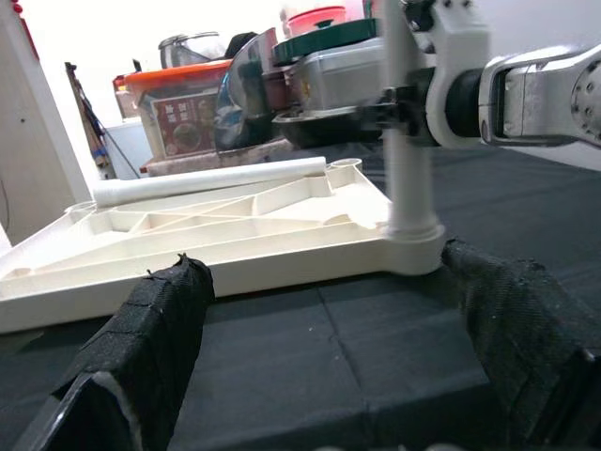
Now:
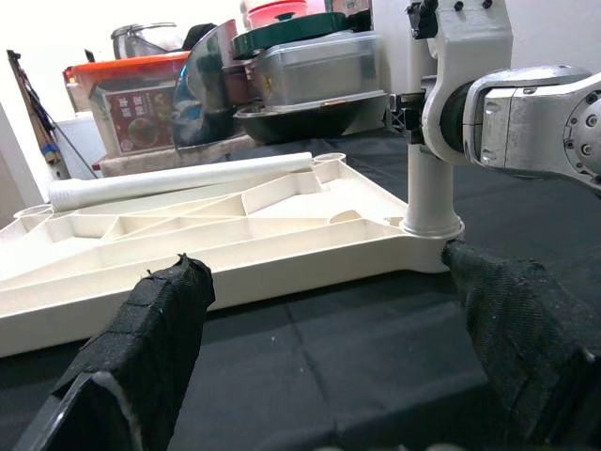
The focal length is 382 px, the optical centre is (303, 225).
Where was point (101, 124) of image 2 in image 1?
[149, 129]
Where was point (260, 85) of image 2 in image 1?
[299, 90]
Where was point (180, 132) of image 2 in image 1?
[221, 137]
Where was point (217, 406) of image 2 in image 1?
[258, 385]
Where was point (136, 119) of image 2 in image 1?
[181, 125]
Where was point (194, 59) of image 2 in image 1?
[236, 67]
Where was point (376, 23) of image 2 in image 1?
hidden
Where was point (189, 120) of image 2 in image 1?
[229, 125]
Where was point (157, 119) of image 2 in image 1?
[200, 124]
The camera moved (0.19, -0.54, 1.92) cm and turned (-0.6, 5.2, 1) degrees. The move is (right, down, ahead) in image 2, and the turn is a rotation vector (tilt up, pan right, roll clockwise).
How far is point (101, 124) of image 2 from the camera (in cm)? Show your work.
Same point in image 1: (149, 129)
Lens distortion: small
With the camera's turn undone = (149, 129) rotated by (0.6, -5.2, -1) degrees = (105, 124)
Parallax in x = 105 - 101 = 4 px, too small to triangulate
Depth ~ 114.5 cm
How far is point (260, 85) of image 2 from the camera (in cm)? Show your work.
Same point in image 1: (299, 90)
Lens distortion: small
With the camera's turn undone = (299, 90) rotated by (0.6, -5.2, -1) degrees = (262, 85)
Parallax in x = 262 - 260 = 2 px, too small to triangulate
Depth ~ 109.1 cm
